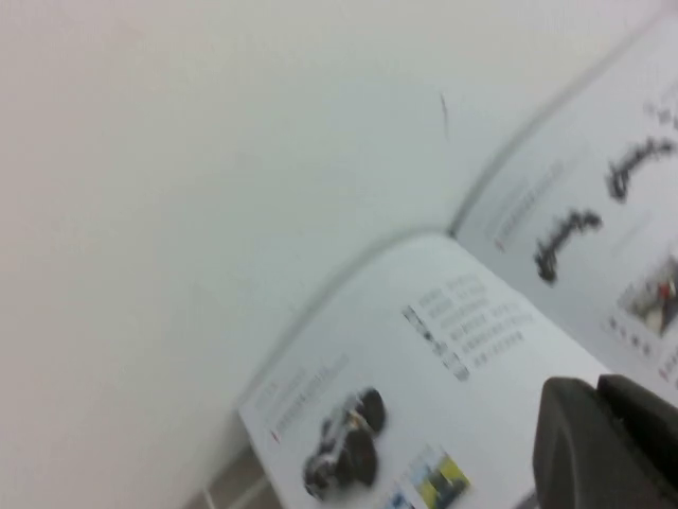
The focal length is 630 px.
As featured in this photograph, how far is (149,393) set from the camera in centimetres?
41.8

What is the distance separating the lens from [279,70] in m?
0.33

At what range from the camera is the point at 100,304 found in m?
0.36

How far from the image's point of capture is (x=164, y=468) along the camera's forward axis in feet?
1.51

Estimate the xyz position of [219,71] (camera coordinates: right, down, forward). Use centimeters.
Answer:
(-6.0, -9.3, 31.8)

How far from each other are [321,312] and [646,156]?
221 millimetres

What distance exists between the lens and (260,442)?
42.8 cm

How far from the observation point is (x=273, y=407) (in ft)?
1.42

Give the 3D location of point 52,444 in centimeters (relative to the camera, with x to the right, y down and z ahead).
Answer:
(-18.1, 11.8, 40.3)

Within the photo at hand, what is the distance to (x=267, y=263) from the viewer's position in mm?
403

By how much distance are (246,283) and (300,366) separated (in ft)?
0.24

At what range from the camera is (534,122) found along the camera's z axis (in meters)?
0.41

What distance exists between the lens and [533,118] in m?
0.42

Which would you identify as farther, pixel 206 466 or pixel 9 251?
pixel 206 466

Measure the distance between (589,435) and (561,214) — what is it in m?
0.31

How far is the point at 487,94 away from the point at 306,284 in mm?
171

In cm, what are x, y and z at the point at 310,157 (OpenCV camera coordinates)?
(-1.7, -5.9, 37.3)

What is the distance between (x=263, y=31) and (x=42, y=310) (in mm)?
189

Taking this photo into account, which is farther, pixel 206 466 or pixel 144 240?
pixel 206 466

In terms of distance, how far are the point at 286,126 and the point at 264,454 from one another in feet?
0.70
